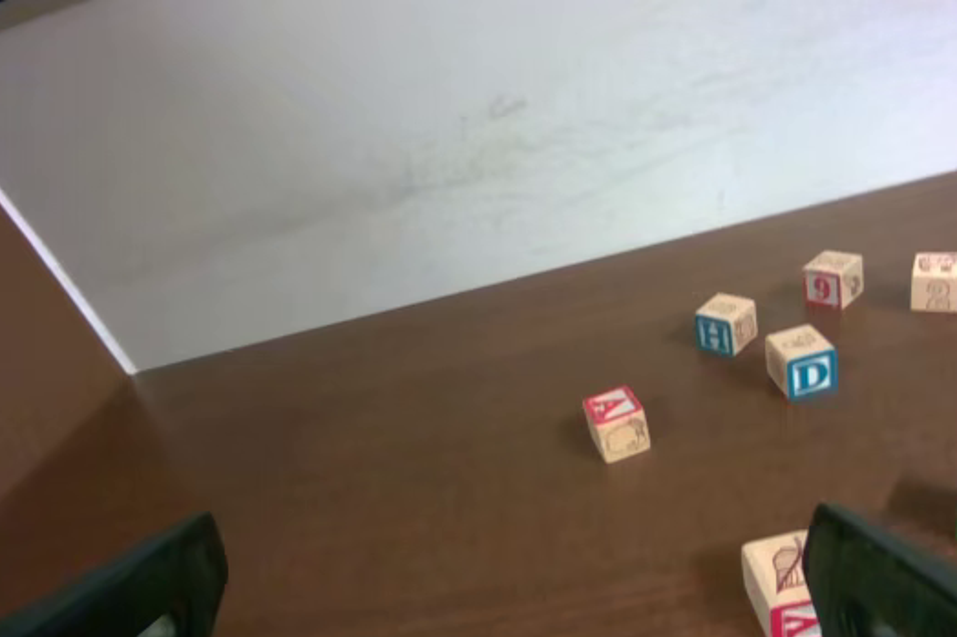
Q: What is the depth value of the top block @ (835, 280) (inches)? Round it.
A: Maybe 17 inches.
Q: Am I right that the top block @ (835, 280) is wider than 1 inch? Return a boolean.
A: true
